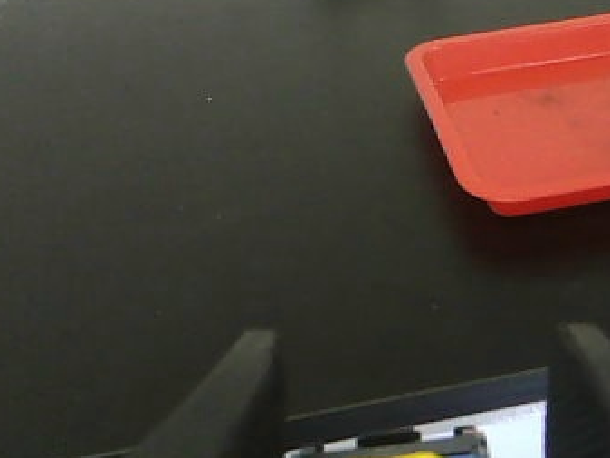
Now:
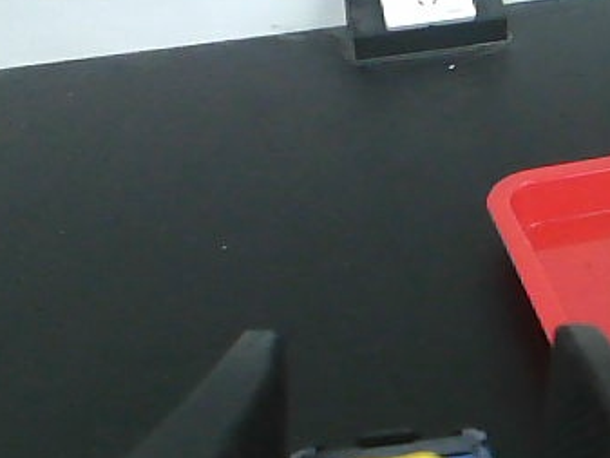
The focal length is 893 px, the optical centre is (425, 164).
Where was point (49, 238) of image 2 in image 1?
[77, 96]
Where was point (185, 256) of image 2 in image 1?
[181, 105]
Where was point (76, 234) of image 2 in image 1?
[98, 94]
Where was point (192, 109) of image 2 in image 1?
[185, 16]
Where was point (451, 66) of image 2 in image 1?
out of view
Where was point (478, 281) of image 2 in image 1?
[397, 113]
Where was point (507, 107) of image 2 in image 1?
[434, 10]
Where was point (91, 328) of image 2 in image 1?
[112, 146]
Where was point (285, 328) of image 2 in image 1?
[254, 142]
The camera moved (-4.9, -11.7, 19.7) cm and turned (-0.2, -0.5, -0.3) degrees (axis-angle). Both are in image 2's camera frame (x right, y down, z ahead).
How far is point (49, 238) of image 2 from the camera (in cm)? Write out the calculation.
Match in image 1: (77, 96)
Lens distortion: small
Without the rotation = (77, 96) rotated by (0.2, 0.5, 0.3) degrees = (86, 91)
Disparity in y = 91 - 238 = -147 px
Pixels from centre = 91 - 164 = -73 px
Depth = (focal length × move down - pixels from centre × move ahead) / disparity = (893 × (-11.7) - (-73) × 19.7) / (-147) = (-10448.1 - (-1438.1)) / (-147) = -9010 / (-147) = 61.3 cm
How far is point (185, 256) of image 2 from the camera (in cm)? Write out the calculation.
Match in image 1: (181, 105)
Lens distortion: small
Without the rotation = (181, 105) rotated by (0.2, 0.5, 0.3) degrees = (190, 101)
Disparity in y = 101 - 256 = -155 px
Pixels from centre = 101 - 164 = -63 px
Depth = (focal length × move down - pixels from centre × move ahead) / disparity = (893 × (-11.7) - (-63) × 19.7) / (-155) = (-10448.1 - (-1241.1)) / (-155) = -9207 / (-155) = 59.4 cm
